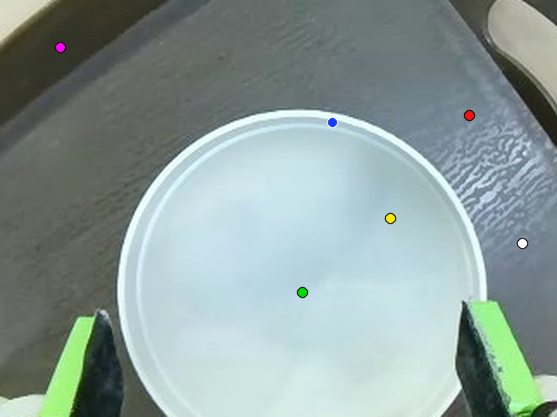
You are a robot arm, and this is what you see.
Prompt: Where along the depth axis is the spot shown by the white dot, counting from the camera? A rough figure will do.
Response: Somewhere near 0.23m.

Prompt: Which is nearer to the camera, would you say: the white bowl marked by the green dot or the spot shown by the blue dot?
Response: Looks like the spot shown by the blue dot.

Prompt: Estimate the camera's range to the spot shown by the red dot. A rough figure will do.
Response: Approximately 0.23m.

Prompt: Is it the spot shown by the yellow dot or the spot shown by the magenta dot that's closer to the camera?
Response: It looks like the spot shown by the yellow dot is nearer.

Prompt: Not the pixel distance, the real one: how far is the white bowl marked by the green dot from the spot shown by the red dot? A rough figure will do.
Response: The distance is about 0.09m.

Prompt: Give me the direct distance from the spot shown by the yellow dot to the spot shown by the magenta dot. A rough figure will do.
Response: The distance is about 0.15m.

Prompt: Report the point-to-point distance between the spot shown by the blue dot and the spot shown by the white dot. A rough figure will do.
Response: Straight line: 0.10m.

